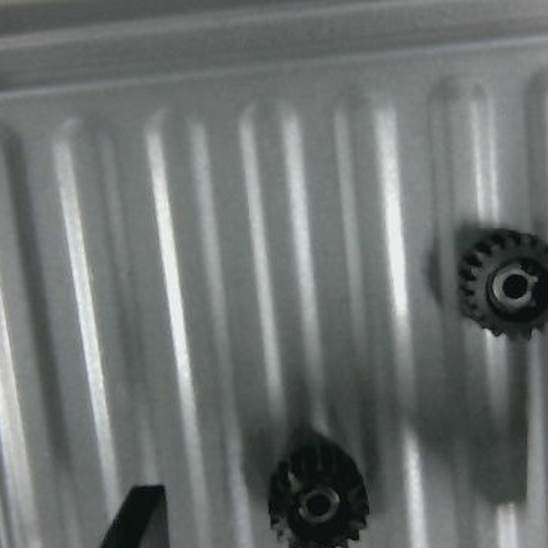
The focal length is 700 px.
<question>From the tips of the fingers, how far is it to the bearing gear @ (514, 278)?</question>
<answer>Approximately 64 mm</answer>
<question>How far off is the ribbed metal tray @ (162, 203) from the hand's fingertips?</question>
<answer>Approximately 82 mm</answer>
